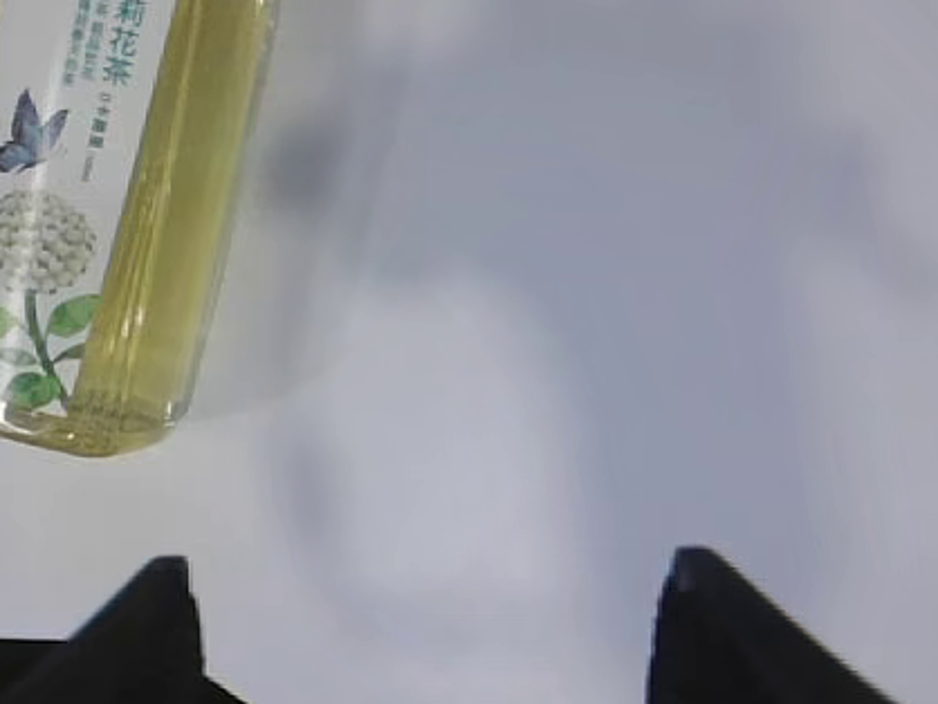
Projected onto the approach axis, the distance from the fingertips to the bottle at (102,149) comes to 6 inches.
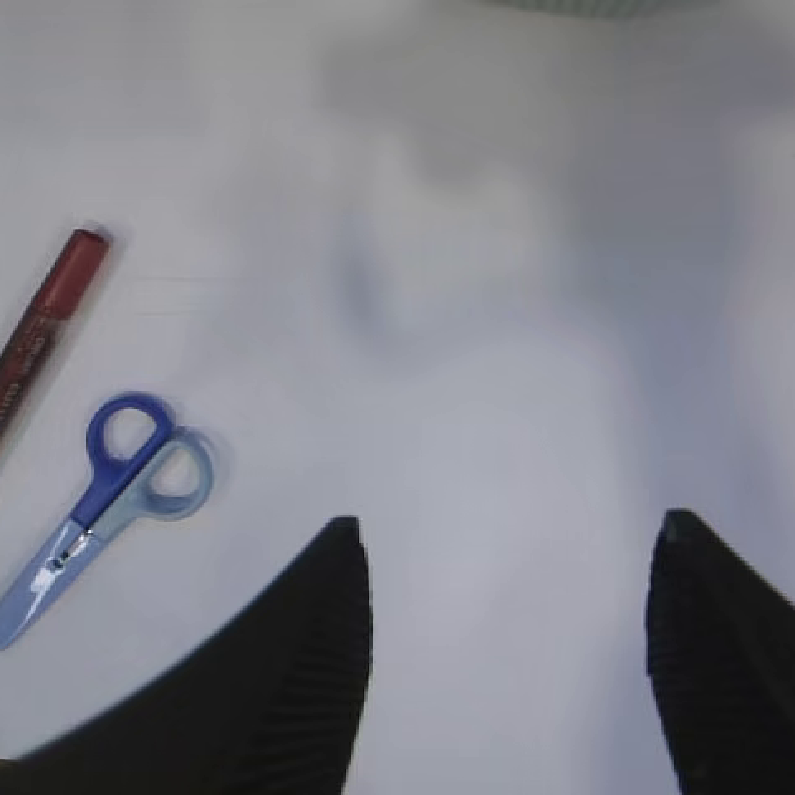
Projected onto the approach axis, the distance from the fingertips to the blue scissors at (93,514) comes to 7 inches.
